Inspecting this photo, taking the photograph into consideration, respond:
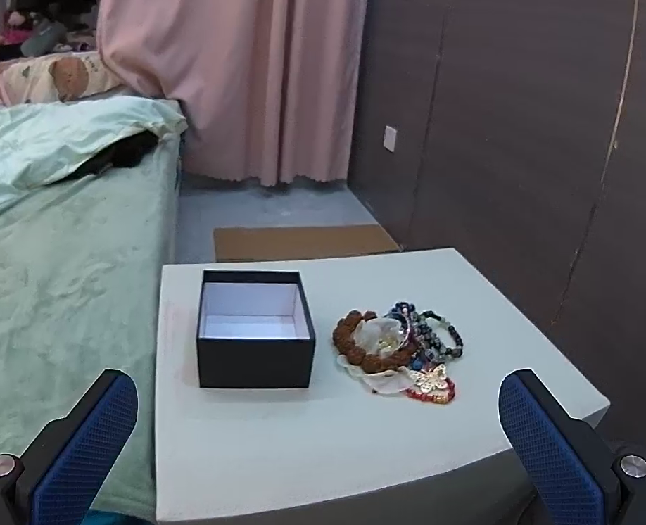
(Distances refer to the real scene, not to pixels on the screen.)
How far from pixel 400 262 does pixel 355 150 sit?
59.88 inches

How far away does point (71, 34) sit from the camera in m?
2.094

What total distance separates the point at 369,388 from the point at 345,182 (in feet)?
6.136

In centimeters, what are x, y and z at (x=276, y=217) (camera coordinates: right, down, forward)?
(-19.9, -19.2, 183.0)

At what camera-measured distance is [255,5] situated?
1.570 m

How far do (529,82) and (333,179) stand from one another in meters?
1.365

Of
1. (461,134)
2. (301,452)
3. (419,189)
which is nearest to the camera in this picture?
(301,452)

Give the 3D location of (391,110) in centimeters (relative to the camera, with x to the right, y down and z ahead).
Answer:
(27.9, -60.9, 165.9)

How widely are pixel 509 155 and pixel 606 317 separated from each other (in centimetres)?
48.8

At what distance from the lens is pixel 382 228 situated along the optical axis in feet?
5.982

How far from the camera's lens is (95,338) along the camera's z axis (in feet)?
1.374

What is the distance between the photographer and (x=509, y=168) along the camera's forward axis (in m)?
1.030

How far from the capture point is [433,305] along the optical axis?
543mm

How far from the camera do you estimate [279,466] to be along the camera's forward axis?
12.52 inches

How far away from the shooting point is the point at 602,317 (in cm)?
75.6

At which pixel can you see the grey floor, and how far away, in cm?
[269, 207], 191.0 cm

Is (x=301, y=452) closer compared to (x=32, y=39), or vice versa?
(x=301, y=452)

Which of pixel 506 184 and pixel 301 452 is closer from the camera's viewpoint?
pixel 301 452
